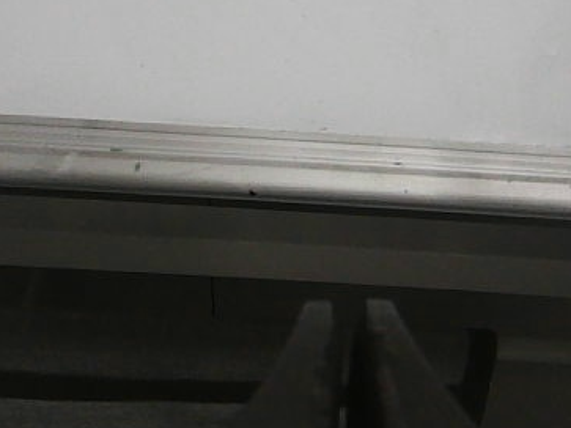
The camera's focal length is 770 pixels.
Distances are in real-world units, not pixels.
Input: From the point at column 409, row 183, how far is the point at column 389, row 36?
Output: 4.3 cm.
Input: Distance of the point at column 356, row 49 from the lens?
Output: 22.1 cm.
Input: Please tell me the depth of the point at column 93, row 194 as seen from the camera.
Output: 22.6 cm.
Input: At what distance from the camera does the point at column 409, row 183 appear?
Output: 22.1 cm.
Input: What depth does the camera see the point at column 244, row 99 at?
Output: 22.5 cm.
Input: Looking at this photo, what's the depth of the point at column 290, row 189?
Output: 22.1 cm.
